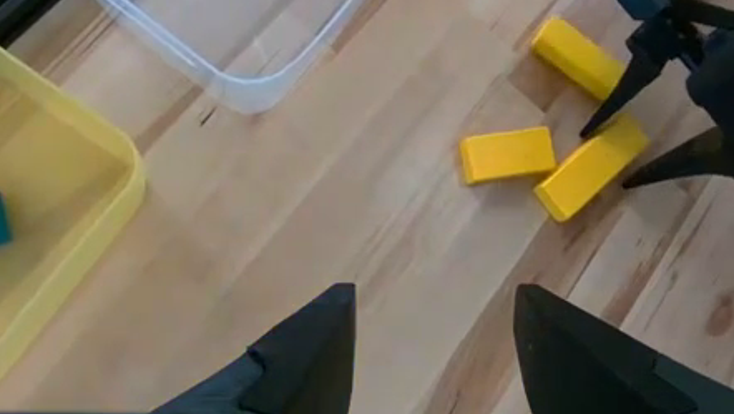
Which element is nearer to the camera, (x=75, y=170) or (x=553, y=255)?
(x=75, y=170)

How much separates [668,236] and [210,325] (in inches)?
12.51

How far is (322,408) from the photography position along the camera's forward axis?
0.070 m

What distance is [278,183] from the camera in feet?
1.085

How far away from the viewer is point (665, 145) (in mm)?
386

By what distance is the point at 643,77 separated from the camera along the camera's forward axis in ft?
1.040

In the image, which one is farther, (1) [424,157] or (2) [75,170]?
(1) [424,157]

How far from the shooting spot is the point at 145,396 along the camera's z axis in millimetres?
301

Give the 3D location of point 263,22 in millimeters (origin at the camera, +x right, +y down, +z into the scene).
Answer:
(-65, -115, 343)

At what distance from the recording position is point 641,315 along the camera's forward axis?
0.364 metres

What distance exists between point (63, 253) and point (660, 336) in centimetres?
38.3

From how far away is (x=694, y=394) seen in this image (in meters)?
0.062

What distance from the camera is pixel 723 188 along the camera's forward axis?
0.390m

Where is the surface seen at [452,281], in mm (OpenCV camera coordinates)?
(55, 48, 342)

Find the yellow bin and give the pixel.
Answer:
[44, 163]

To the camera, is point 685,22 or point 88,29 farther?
point 88,29

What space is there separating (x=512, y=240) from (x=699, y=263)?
5.89 inches

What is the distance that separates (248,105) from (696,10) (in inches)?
10.22
